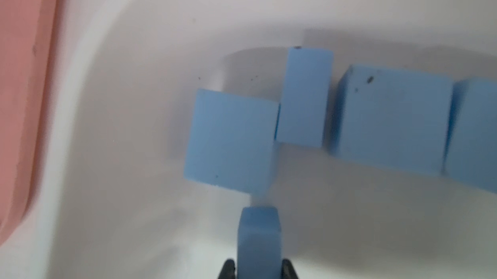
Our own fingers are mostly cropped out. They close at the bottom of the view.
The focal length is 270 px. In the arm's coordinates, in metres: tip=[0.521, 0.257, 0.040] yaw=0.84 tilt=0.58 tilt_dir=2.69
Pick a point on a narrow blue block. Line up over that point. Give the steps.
Narrow blue block: at (259, 239)
Spot straight below the gripper: (259, 272)
Error right in the picture: about 0.002 m
Error up in the picture: about 0.014 m
Picture right, in the arm's axes = (cos(yaw), sin(yaw)) = (cos(0.84), sin(0.84)) = (0.667, 0.745)
Picture up, in the arm's axes = (-sin(yaw), cos(yaw)) = (-0.745, 0.667)
Move = error right * picture right + error up * picture up = 0.002 * (0.667, 0.745) + 0.014 * (-0.745, 0.667) = (-0.009, 0.011) m
New position = tip + move = (0.521, 0.257) + (-0.009, 0.011) = (0.512, 0.268) m
Distance to move = sqrt((-0.009)^2 + 0.011^2) = 0.014 m
Lined up already (within 0.02 m)? 0.014 < 0.02, so yes
